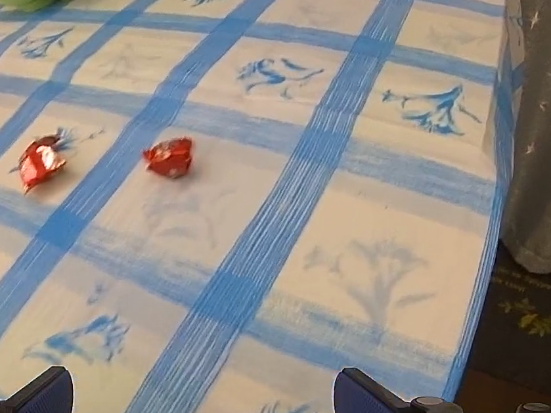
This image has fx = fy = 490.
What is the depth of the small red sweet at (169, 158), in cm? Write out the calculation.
Real size: about 2.6 cm
Opposite edges: (147, 164), (191, 154)
Size in the image = sqrt((191 - 147)^2 + (164 - 154)^2) = 45 px
Distance from the camera = focal length * real size / size in the image = 490 * 2.6 / 45 = 28.3 cm
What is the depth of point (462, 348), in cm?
19.8
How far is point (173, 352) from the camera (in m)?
0.229
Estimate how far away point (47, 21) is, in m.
0.464
